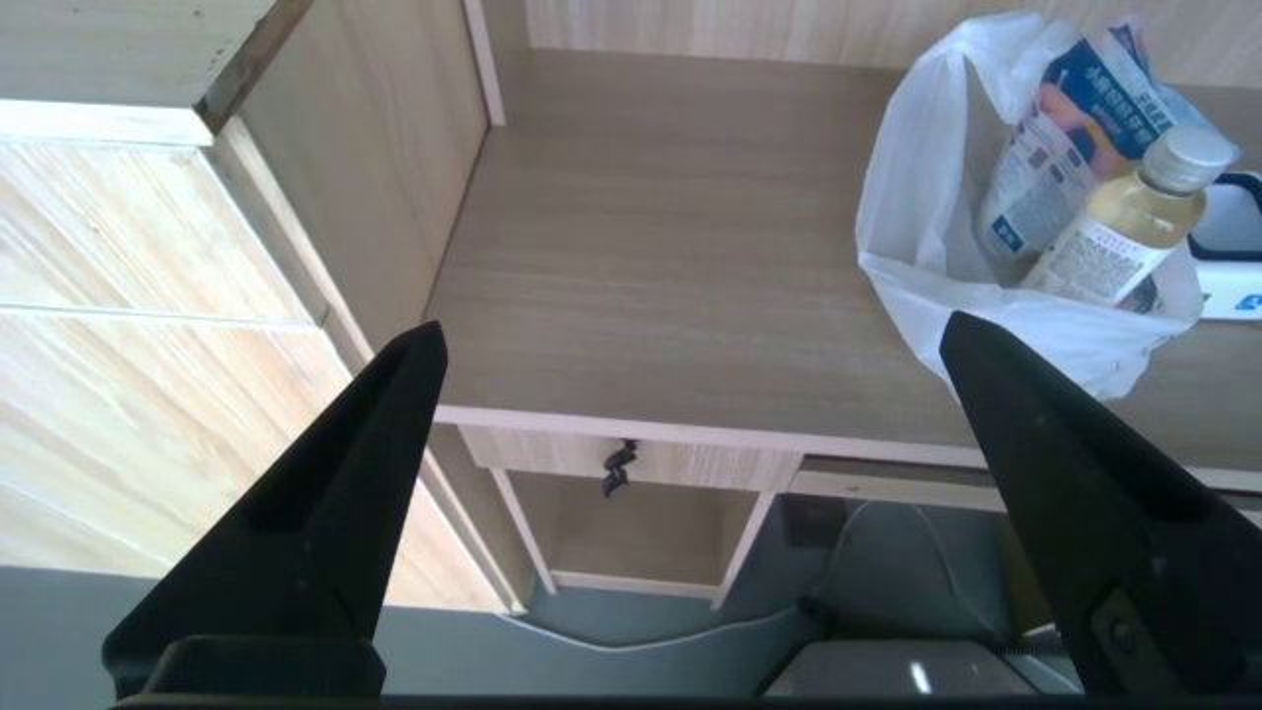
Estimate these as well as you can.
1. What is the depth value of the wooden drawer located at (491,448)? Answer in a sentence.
The camera sees the wooden drawer located at (491,448) at a depth of 56.9 cm.
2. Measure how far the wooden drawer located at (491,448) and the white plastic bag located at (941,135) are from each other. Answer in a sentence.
Between the wooden drawer located at (491,448) and the white plastic bag located at (941,135), the distance is 47.2 cm.
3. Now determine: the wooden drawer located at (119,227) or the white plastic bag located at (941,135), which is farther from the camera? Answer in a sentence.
Between the wooden drawer located at (119,227) and the white plastic bag located at (941,135), the greater distance from the camera belongs to the white plastic bag.
